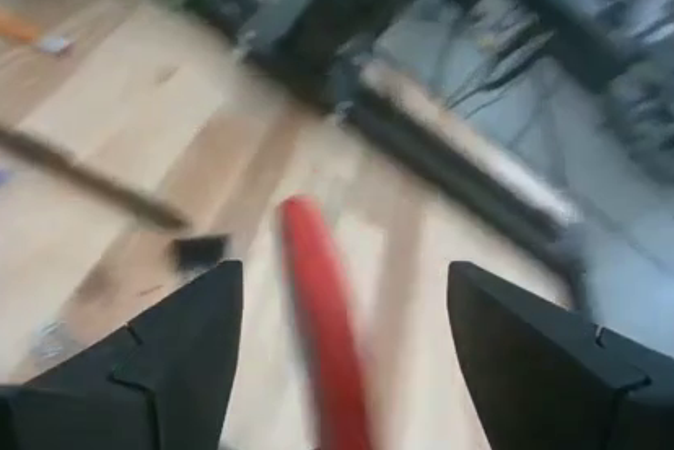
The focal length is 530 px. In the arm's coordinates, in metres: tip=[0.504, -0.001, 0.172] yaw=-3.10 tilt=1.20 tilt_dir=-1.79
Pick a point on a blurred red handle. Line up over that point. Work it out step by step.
Blurred red handle: at (324, 320)
Spot straight below the gripper: (299, 318)
Gap right in the picture ≈ 0.006 m
Gap up in the picture ≈ 0.001 m
Picture right, in the arm's axes = (cos(yaw), sin(yaw)) = (cos(-3.10), sin(-3.10)) = (-0.999, -0.042)
Picture up, in the arm's axes = (-sin(yaw), cos(yaw)) = (0.042, -0.999)
Move = gap right × picture right + gap up × picture up = 0.006 × (-0.999, -0.042) + 0.001 × (0.042, -0.999) = (-0.006, -0.001) m
Target = tip + move = (0.504, -0.001) + (-0.006, -0.001) = (0.498, -0.002) m
Length of the move = √((-0.006)² + (-0.001)²) = 0.006 m
Already lined up (within 0.02 m)? 0.006 < 0.02, so yes
